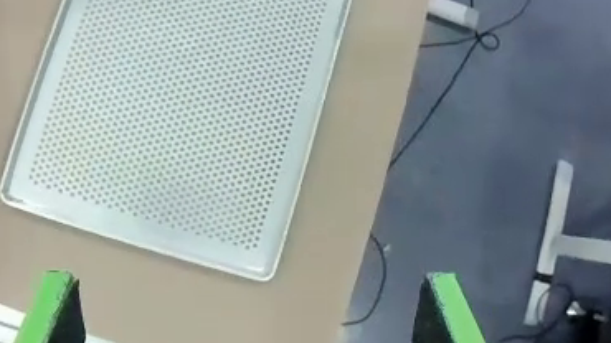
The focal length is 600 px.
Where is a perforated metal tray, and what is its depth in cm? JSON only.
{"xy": [165, 131], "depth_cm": 63.5}
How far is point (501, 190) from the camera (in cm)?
164.0
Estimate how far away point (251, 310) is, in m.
0.63
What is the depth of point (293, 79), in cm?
66.0
